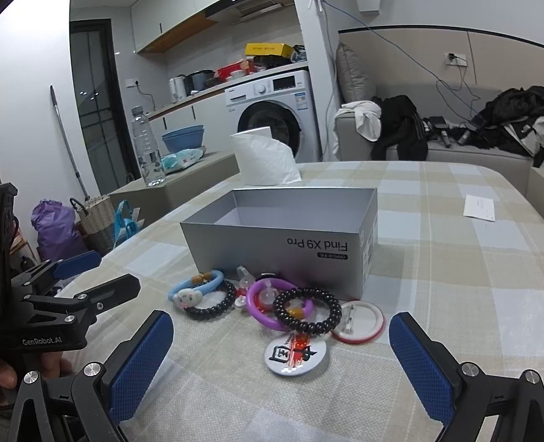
Operator: How far does the camera sit from the open grey cardboard box at (279, 236)?
A. 0.204 meters
B. 0.375 meters
C. 0.689 meters
Robot: A
Operator: Is point (368, 39) less than 1.2 meters out from the lens?
A. No
B. Yes
Robot: A
Operator: How far is point (186, 399) from where the picture was taken?
A. 0.249 meters
B. 0.137 meters
Robot: B
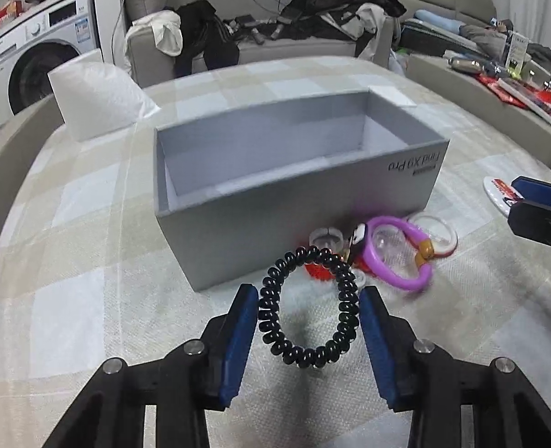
Operator: How far does the camera sit from point (364, 143)?
A. 0.408 meters
B. 0.158 meters
C. 0.098 meters
D. 0.254 meters
Robot: D
Operator: Is point (417, 106) less than 0.25 meters out from the lens?
A. No
B. Yes
Robot: A
Operator: How far is the round table at (78, 233) from where the picture was taken?
A. 0.204 meters
B. 0.874 meters
C. 0.423 meters
Robot: A
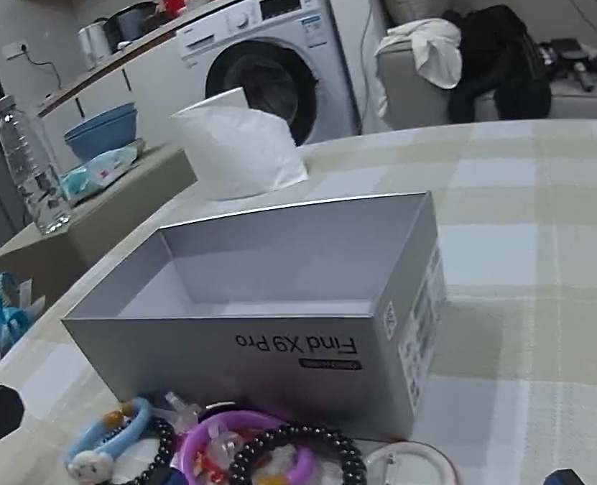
Operator: How far does the camera sit from the washing machine at (269, 56)?
A. 1.044 meters
B. 2.049 meters
C. 1.463 meters
D. 2.869 meters
Robot: C
Operator: Is the grey box at (276, 343) less than 0.4 meters out from the lens?
A. No
B. Yes
Robot: B
Operator: How far is point (345, 161) from where the picture was taken?
A. 0.521 meters
B. 0.279 meters
C. 0.973 meters
D. 1.816 meters
Robot: A
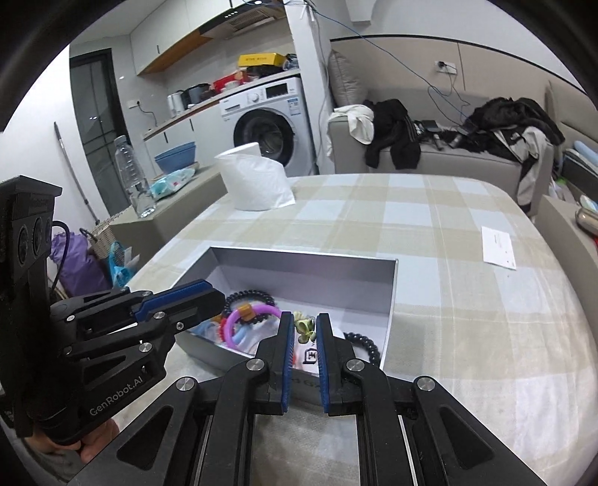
Operator: How far does the camera sit from the washing machine at (269, 127)?
A. 0.664 meters
B. 1.314 meters
Robot: B
Operator: Is the white folded napkin bag at (254, 180) less than 0.9 meters out from the lens?
A. Yes
B. No
Robot: A
Operator: How far is the paper slip at (498, 247) from where the picture was taken?
A. 0.146 meters
B. 0.227 meters
Robot: B
